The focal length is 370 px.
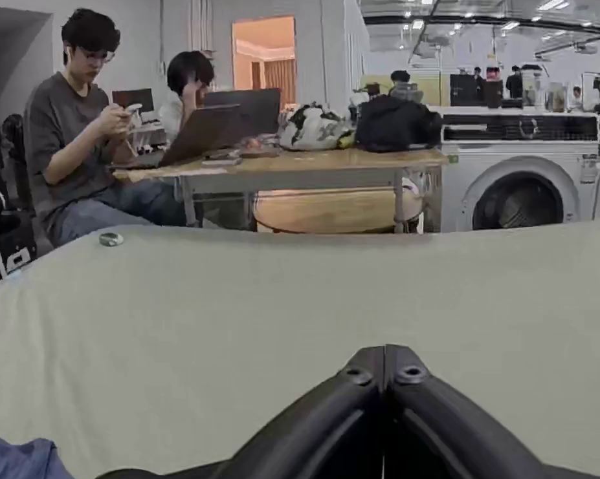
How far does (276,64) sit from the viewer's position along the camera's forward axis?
614.5 centimetres

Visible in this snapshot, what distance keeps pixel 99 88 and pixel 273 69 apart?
17.722ft

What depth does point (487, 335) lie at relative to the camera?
0.46 meters

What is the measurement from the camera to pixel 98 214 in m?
1.19

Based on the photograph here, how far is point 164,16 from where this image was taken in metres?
5.01

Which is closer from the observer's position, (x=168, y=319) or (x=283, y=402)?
(x=283, y=402)

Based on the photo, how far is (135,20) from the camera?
477.5cm

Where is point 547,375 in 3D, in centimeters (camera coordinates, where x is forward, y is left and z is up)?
(35.6, -28.3, -17.7)

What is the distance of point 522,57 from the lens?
614.5 centimetres

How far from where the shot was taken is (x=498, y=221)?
3.769ft

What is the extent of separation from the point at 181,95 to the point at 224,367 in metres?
1.31

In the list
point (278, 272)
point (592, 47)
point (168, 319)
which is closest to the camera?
point (168, 319)

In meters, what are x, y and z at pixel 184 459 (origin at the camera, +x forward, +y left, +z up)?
(0.326, 0.124, -0.222)

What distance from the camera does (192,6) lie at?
4.99 metres

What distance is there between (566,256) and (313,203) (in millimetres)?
1168

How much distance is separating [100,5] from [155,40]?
1.19 m

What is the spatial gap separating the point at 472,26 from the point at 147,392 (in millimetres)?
8428

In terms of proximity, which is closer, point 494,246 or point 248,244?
point 494,246

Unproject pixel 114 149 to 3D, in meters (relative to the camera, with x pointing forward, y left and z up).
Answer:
(1.381, 0.770, 0.338)

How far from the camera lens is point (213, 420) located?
37.9 cm

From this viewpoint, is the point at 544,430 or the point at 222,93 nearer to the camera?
the point at 544,430

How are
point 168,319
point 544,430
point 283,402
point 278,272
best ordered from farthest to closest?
point 278,272, point 168,319, point 283,402, point 544,430

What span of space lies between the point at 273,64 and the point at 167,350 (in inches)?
257.32
